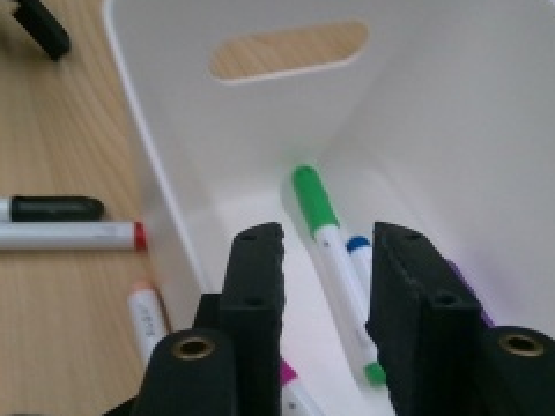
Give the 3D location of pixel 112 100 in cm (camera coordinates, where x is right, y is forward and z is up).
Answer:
(-11.3, 34.7, 7.3)

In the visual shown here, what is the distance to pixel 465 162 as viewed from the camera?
0.897ft

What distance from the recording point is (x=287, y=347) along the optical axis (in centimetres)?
25.5

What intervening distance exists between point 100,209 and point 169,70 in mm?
99

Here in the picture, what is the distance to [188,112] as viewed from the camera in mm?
241

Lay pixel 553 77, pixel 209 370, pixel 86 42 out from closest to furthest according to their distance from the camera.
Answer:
pixel 209 370
pixel 553 77
pixel 86 42

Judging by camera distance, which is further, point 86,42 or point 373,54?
point 86,42

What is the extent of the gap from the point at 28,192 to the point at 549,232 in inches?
11.05

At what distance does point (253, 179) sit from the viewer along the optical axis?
299 mm

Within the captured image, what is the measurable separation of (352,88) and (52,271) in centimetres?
18.9

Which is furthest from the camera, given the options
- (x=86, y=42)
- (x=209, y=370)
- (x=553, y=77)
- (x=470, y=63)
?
(x=86, y=42)

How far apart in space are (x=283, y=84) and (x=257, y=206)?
0.079 meters

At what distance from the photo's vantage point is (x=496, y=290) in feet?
0.906

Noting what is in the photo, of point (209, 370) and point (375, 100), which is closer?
point (209, 370)

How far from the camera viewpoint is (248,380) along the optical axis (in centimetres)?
7.5

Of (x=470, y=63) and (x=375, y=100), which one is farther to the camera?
(x=375, y=100)

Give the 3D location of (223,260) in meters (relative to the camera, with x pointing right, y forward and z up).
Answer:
(-0.030, 0.278, -0.029)

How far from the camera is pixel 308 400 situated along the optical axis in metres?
0.233

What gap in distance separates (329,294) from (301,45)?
23.0cm

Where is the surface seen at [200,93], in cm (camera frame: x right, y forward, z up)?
(-3.6, 23.6, 5.3)

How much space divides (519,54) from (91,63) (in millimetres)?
280

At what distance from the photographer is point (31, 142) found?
31.5cm

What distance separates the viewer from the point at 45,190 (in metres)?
0.295
